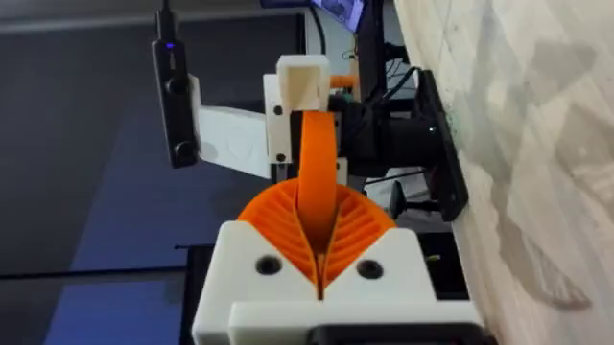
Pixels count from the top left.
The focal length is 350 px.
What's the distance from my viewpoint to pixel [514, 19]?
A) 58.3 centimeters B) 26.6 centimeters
B
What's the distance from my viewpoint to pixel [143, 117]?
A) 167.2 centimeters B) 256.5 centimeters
B
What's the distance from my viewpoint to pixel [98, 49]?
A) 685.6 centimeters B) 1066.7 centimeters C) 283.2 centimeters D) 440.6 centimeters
C
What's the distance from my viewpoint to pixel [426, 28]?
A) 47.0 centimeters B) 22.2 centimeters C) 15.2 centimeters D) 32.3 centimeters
A
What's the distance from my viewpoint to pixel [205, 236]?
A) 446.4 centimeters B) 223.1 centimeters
B
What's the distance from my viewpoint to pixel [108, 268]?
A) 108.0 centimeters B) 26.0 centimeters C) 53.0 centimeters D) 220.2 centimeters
D
